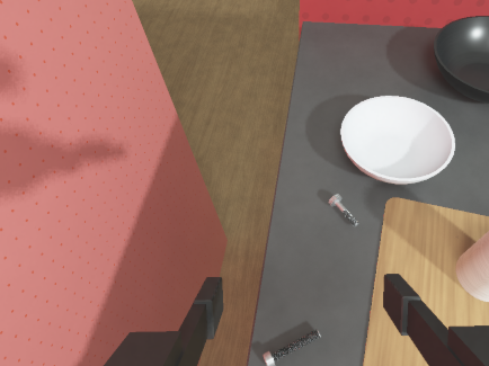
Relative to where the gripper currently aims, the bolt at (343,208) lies 54 mm to the right and 2 mm up.
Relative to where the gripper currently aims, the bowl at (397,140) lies 126 mm to the right and 71 mm up.
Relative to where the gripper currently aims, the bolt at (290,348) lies 2 mm to the left and 100 mm down.
